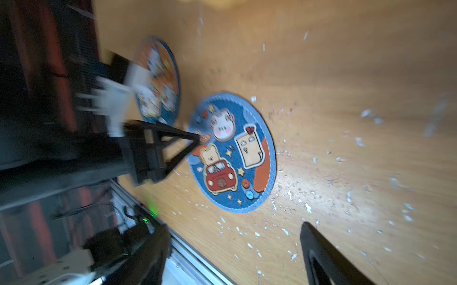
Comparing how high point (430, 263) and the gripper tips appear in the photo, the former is lower.
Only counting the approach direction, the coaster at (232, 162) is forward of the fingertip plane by 142 millimeters.
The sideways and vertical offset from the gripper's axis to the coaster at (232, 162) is 3 millimeters right and 48 millimeters down.
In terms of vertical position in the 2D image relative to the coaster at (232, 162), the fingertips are further down.
